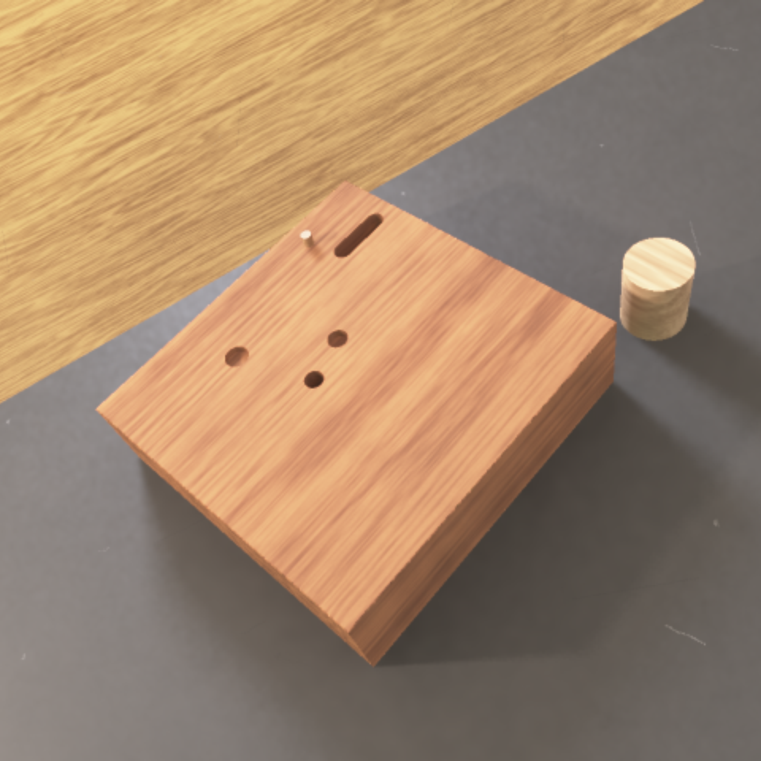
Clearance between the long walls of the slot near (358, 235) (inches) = 0.4
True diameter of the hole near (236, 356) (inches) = 0.5
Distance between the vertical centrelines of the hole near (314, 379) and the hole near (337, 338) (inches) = 1.0
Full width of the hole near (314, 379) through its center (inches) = 0.4
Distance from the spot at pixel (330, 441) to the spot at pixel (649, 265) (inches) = 7.3
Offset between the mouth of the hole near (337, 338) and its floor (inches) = 0.2
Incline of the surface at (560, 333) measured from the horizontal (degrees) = 0
